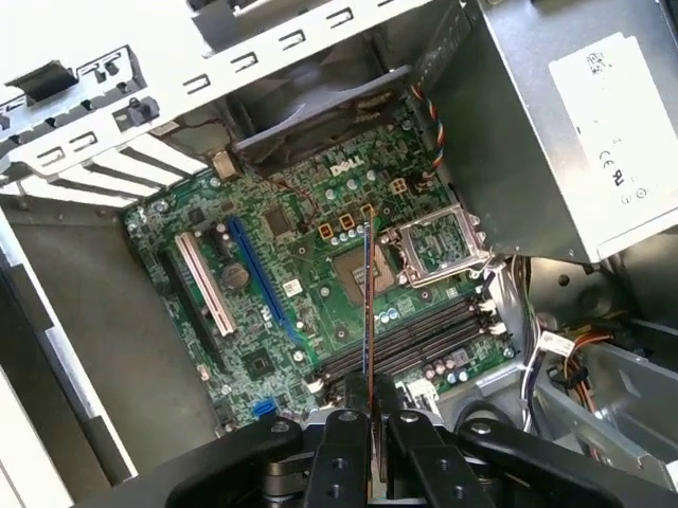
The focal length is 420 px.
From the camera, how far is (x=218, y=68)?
17.4 centimetres

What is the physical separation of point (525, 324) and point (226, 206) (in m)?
0.26

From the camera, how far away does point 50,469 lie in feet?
0.60

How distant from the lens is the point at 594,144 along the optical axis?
195 millimetres

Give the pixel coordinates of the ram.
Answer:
[366, 306]

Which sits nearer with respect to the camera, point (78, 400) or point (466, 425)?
point (466, 425)

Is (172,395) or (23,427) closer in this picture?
(23,427)

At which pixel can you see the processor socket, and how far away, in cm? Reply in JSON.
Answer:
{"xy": [351, 272], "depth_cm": 33.9}

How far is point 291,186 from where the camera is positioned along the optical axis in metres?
0.34

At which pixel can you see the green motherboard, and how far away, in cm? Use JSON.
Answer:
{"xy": [287, 286], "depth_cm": 33.9}

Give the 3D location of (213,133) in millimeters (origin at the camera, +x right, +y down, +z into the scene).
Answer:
(-78, -77, 258)

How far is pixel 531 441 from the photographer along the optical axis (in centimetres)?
10.3

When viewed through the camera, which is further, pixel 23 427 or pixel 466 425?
pixel 23 427

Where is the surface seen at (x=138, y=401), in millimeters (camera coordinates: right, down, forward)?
(-125, 89, 258)

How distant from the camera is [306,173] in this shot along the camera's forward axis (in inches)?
13.19

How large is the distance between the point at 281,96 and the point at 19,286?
0.14 metres

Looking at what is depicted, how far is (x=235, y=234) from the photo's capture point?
32.8cm

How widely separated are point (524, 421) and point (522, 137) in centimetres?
22.6

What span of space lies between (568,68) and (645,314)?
233 millimetres

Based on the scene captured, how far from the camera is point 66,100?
0.21 meters
